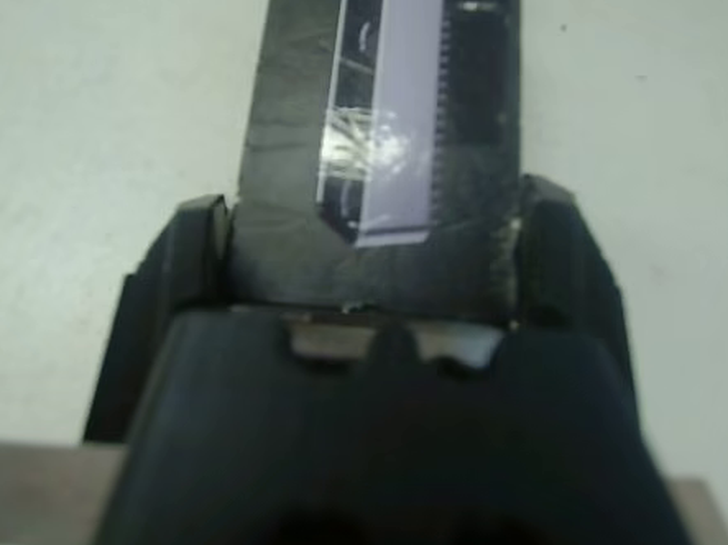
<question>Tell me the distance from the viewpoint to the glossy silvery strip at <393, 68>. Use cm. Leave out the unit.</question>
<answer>10</answer>
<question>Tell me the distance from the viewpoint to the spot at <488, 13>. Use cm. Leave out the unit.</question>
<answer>10</answer>
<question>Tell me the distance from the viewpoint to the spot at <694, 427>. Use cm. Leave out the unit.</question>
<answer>12</answer>
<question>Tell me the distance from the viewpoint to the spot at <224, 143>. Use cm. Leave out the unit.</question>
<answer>13</answer>
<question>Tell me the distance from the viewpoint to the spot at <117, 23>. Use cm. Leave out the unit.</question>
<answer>14</answer>
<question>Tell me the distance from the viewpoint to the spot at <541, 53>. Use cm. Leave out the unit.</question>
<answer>17</answer>
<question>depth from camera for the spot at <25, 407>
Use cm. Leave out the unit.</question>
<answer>10</answer>
